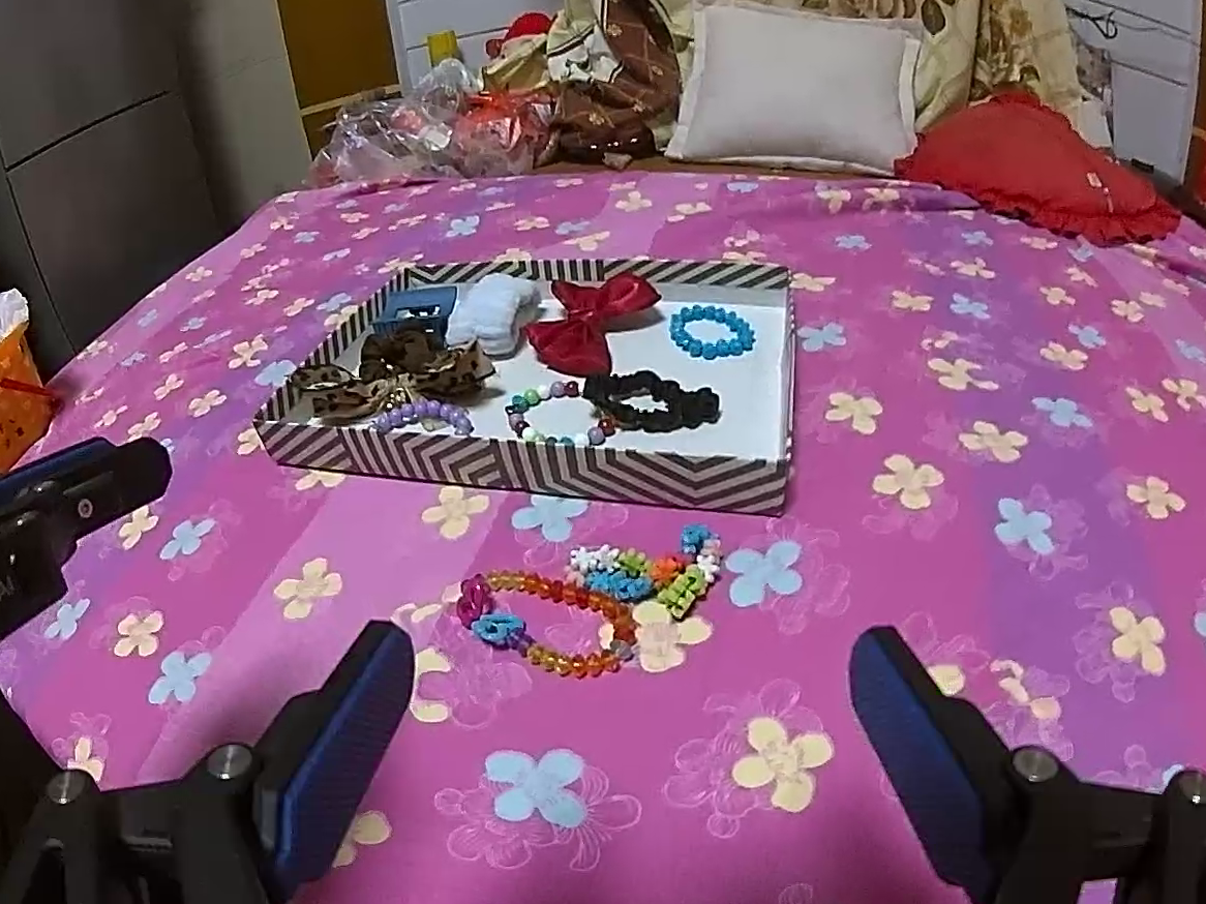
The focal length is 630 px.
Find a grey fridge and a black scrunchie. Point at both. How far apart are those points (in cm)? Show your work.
Grey fridge: at (123, 164), depth ≈ 98.5 cm
Black scrunchie: at (681, 408), depth ≈ 36.5 cm
Gap across the image ≈ 134.3 cm
Depth gap = 98.5 - 36.5 = 62.0 cm
Total distance = √(gap across the image² + depth gap²) = √(134.3² + 62.0²) = 147.9 cm
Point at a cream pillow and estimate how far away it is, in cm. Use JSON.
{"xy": [784, 85], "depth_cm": 88.0}
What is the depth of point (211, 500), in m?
0.363
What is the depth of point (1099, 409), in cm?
34.8
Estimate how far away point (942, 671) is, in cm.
23.1
